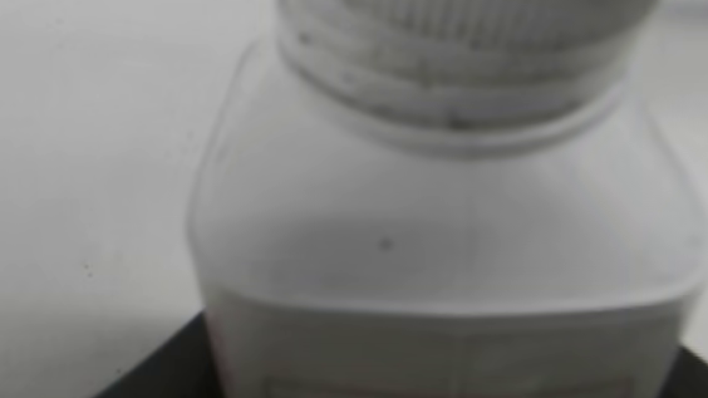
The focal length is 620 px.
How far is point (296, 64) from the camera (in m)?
0.254
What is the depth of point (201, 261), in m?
0.179
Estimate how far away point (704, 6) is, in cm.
33.7
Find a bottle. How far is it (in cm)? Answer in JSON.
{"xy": [372, 155], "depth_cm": 20.3}
